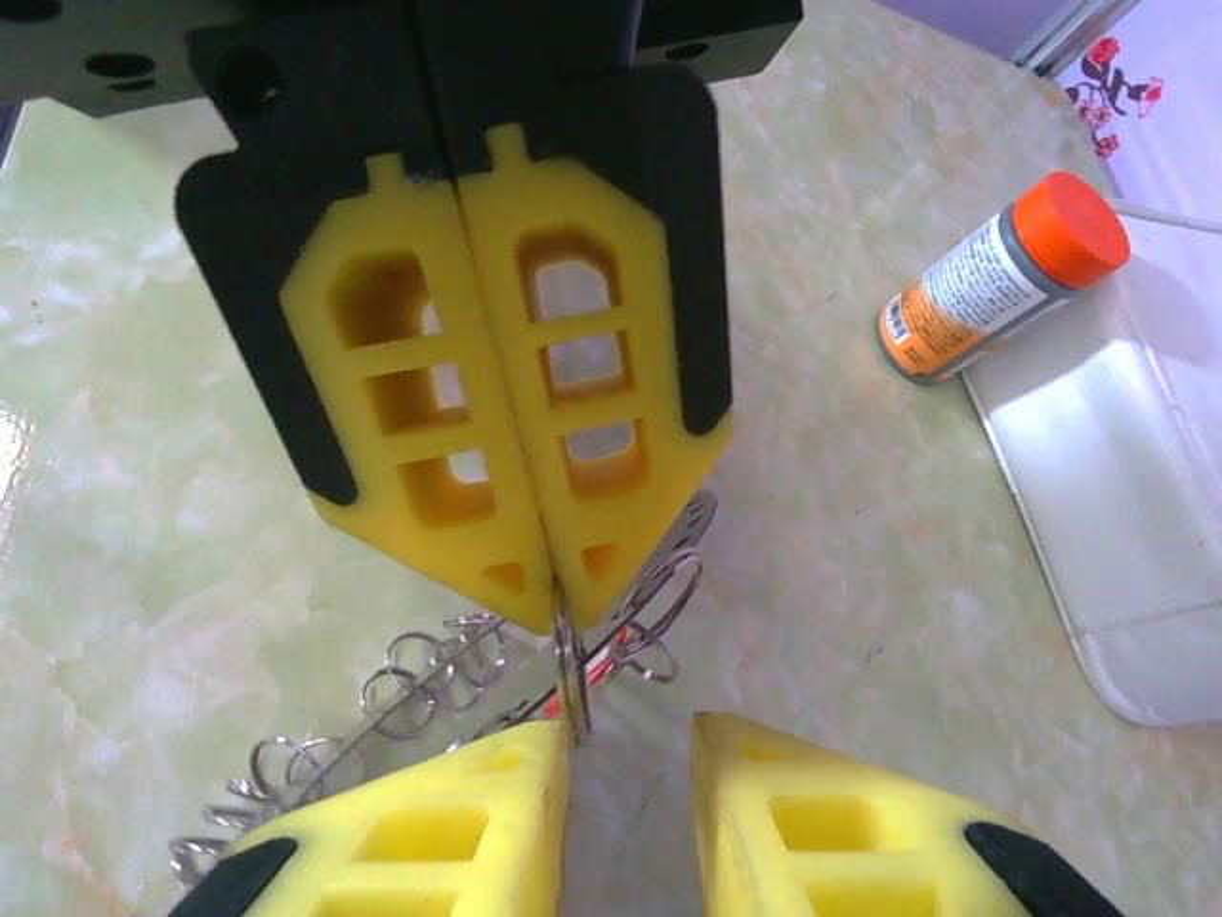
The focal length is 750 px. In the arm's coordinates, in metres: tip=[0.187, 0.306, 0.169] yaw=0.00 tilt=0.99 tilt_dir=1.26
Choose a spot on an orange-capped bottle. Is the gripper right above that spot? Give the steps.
Orange-capped bottle: pixel (1058, 239)
Going straight down, the gripper lands at: (404, 812)
Gap right in the image ≈ 0.228 m
Gap up in the image ≈ 0.216 m
Image right, in the arm's axes = (cos(yaw), sin(yaw)) = (cos(0.00), sin(0.00)) = (1.000, 0.000)
Image up, in the arm's axes = (-sin(yaw), cos(yaw)) = (0.000, 1.000)
Move = gap right × image right + gap up × image up = 0.228 × (1.000, 0.000) + 0.216 × (0.000, 1.000) = (0.228, 0.216) m
Target = tip + move = (0.187, 0.306) + (0.228, 0.216) = (0.415, 0.522) m
Length of the move = √(0.228² + 0.216²) = 0.314 m
Lined up (within 0.02 m)? 0.314 ≥ 0.02, so no
